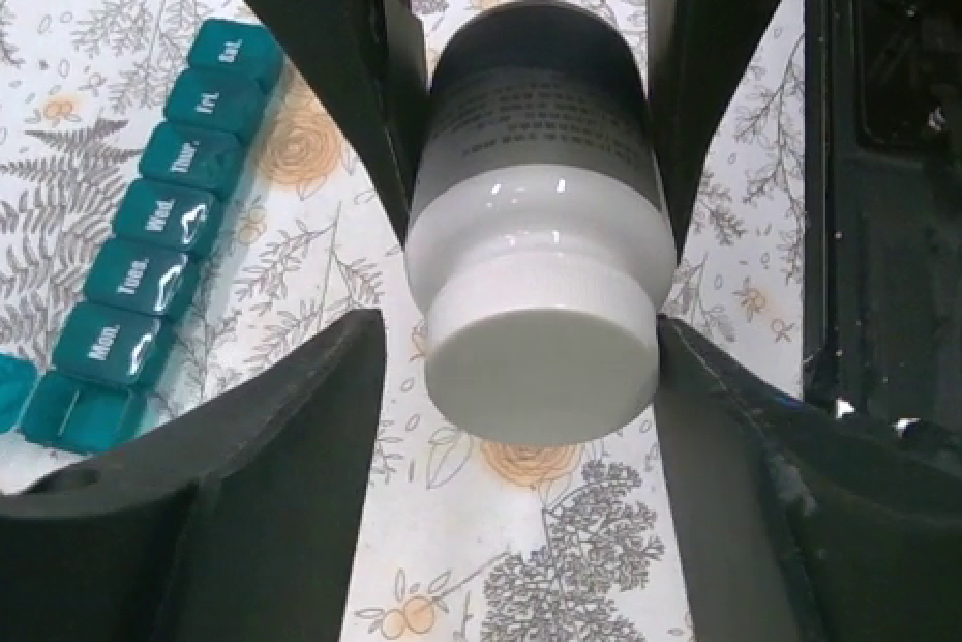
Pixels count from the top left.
the pill bottle from gripper fingertips ... 2.6 centimetres
gripper lateral delta to the round white cap ... 0.5 centimetres to the right
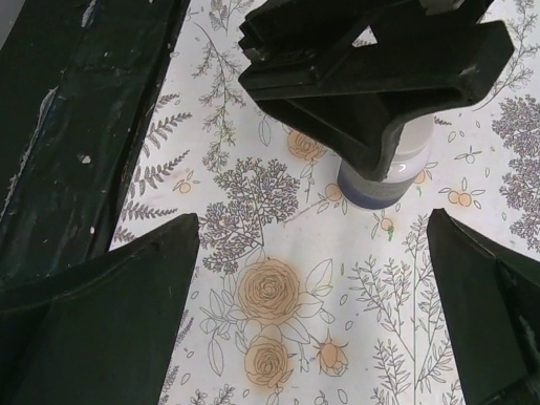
the pill bottle from gripper fingertips ... 10.5 centimetres
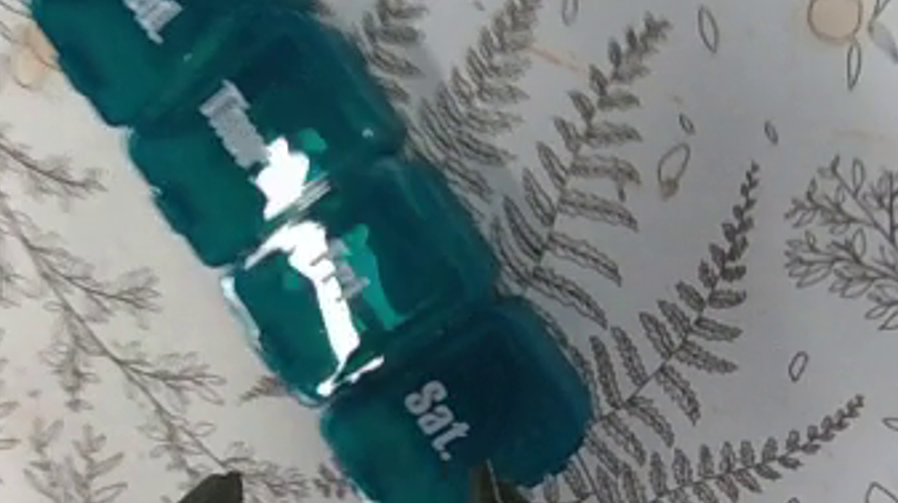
the long teal pill box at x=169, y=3 from gripper fingertips ... 8.5 centimetres
